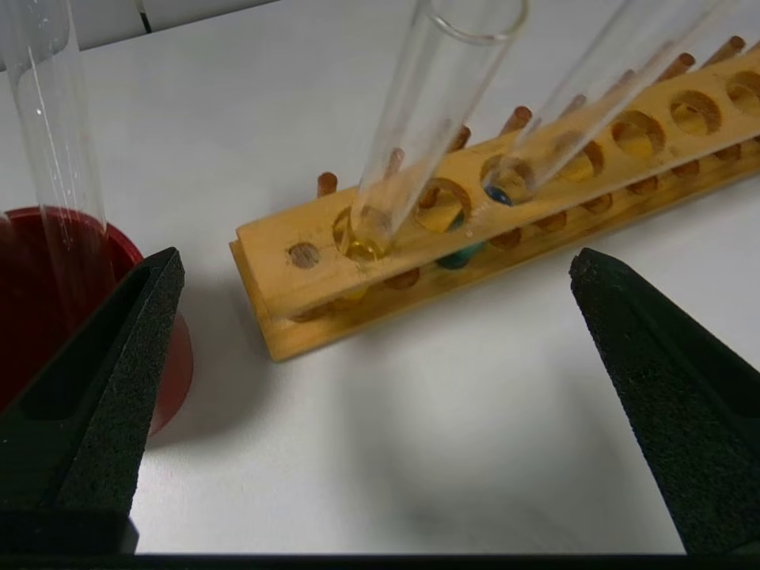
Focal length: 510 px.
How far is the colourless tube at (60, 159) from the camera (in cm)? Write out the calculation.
Actual size ≈ 3.5 cm
Opposite edges: (30, 165), (94, 153)
Size in the image = sqrt((94 - 30)^2 + (165 - 153)^2) = 65 px
Distance = focal length * actual size / size in the image = 510 * 3.5 / 65 = 27.5 cm
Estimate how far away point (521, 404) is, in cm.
25.2
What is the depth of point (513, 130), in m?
0.217
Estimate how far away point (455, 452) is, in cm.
24.2
